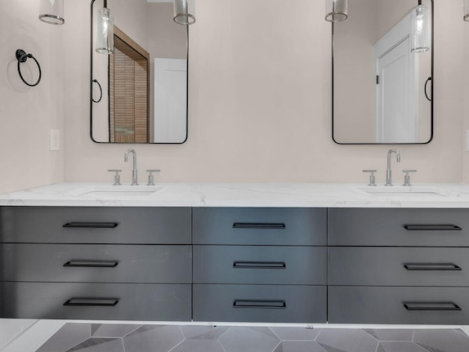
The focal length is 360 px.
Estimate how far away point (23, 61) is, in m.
1.821
